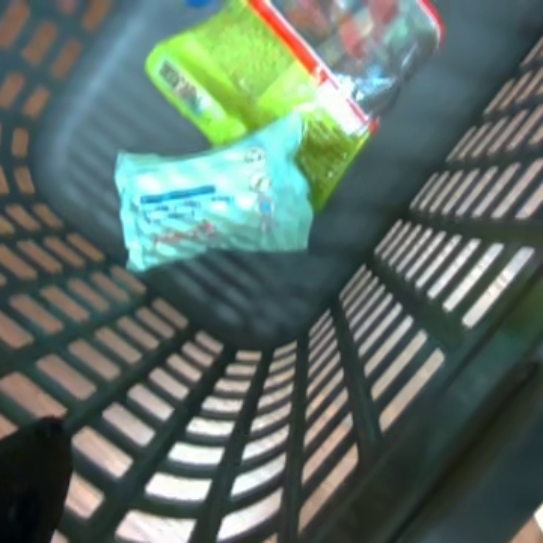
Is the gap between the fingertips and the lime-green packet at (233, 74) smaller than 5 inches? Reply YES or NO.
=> NO.
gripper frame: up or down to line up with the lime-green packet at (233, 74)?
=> up
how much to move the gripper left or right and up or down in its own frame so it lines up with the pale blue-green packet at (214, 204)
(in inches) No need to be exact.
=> left by 3, down by 1
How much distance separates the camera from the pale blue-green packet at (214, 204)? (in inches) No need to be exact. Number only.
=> 12
